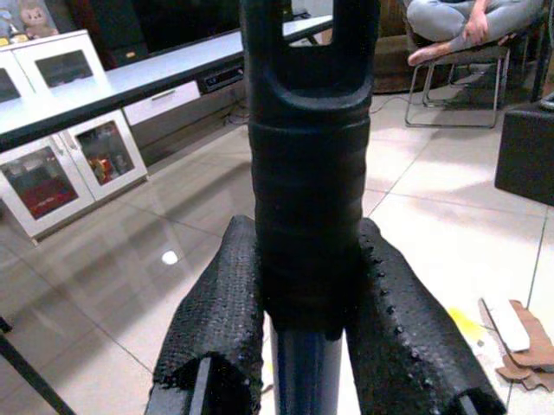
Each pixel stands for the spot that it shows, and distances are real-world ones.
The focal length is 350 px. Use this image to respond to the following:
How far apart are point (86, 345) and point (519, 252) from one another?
1316mm

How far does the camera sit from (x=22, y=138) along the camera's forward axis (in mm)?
648

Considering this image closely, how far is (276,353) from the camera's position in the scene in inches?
3.74

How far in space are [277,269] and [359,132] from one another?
3.3 centimetres

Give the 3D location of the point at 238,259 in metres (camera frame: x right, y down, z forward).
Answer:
(-0.008, 0.012, 0.073)

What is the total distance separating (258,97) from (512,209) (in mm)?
1389

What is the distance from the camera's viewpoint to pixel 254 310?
6.2 centimetres

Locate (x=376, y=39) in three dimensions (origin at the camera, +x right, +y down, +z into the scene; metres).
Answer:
(0.017, -0.029, 0.062)

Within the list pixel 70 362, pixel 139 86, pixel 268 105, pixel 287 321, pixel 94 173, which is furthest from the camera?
pixel 94 173

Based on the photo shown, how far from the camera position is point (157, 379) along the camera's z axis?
0.186 ft

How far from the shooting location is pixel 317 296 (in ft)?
0.247

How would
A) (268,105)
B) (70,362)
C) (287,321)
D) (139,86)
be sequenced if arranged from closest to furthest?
(268,105)
(287,321)
(139,86)
(70,362)

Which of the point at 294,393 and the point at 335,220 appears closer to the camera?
the point at 335,220

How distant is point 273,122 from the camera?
61 mm

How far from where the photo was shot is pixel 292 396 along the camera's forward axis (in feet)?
0.328

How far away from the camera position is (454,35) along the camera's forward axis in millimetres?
1662

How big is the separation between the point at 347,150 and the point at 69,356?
1237mm

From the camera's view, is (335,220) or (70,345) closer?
(335,220)

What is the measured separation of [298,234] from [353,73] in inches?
1.23

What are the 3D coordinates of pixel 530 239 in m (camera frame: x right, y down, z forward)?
(0.767, 0.111, 1.059)

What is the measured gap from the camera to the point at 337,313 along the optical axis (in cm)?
8.0

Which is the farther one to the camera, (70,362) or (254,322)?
(70,362)
